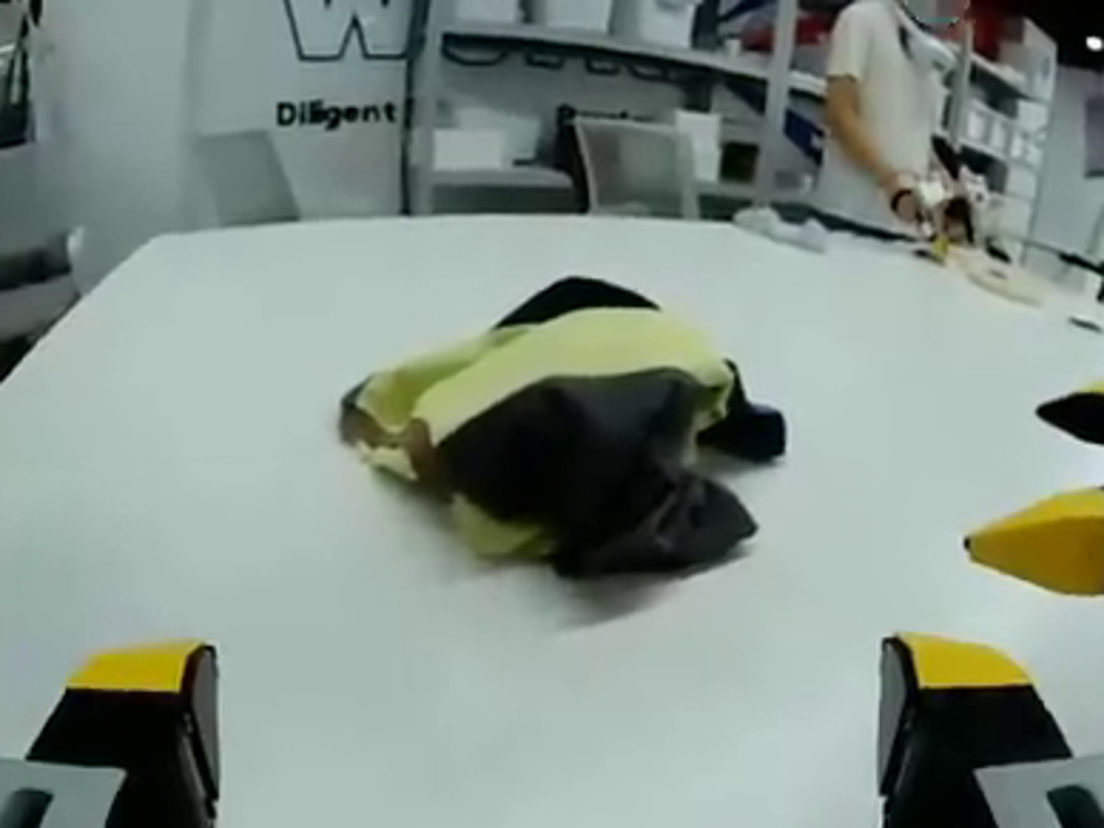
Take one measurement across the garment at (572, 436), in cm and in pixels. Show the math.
Physical size: about 16.4 cm
Edges: (478, 551), (672, 316)
Apparent size = sqrt((672 - 478)^2 + (551 - 316)^2) = 305 px
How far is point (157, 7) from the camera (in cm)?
159.2
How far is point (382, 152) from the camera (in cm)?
244.2
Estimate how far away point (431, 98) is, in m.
1.87
